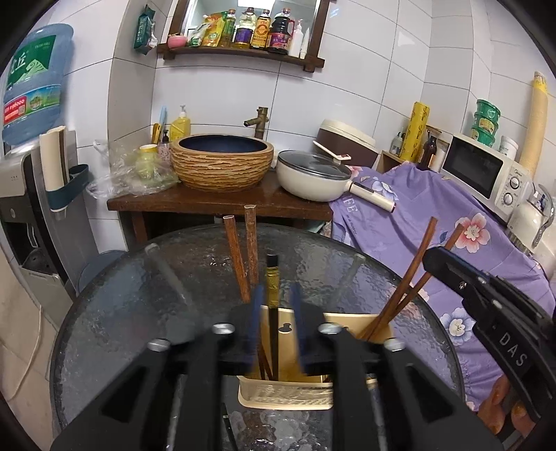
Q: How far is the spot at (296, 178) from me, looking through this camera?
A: 68.4cm
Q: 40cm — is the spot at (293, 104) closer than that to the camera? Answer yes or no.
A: No
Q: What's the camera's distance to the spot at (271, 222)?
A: 73.0cm
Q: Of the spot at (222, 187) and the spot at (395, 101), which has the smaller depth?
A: The spot at (222, 187)
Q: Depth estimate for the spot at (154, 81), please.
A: 68.0cm
